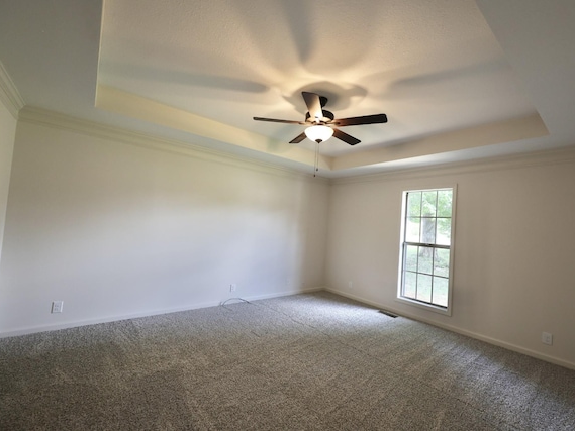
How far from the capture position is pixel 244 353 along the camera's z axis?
2.73 meters

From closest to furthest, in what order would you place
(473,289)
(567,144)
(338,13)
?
(338,13)
(567,144)
(473,289)

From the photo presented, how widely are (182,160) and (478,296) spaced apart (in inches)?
174

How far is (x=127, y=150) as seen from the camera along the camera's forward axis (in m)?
3.49

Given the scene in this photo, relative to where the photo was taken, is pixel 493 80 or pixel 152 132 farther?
pixel 152 132

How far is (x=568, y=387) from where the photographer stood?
2.37m

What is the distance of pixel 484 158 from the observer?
346 centimetres

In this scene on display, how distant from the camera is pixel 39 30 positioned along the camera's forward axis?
169 cm

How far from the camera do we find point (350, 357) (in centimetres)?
274

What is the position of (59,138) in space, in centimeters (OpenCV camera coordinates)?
(-250, -84, 309)

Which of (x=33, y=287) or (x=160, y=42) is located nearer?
(x=160, y=42)

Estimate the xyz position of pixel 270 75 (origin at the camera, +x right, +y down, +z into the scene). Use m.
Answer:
(-0.14, -1.20, 2.32)

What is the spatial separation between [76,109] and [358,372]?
12.5ft

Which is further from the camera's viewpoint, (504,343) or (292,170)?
(292,170)

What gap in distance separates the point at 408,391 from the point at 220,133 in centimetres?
341

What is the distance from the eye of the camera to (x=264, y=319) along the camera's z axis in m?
3.72

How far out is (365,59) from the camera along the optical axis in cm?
200

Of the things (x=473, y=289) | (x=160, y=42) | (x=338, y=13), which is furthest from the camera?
(x=473, y=289)

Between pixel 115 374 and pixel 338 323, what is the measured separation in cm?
253

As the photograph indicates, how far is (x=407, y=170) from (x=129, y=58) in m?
3.85

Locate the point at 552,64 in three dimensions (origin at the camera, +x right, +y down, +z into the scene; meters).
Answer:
(1.58, -0.90, 1.55)

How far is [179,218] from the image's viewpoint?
3.89 metres

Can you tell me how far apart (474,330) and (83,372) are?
14.1 ft
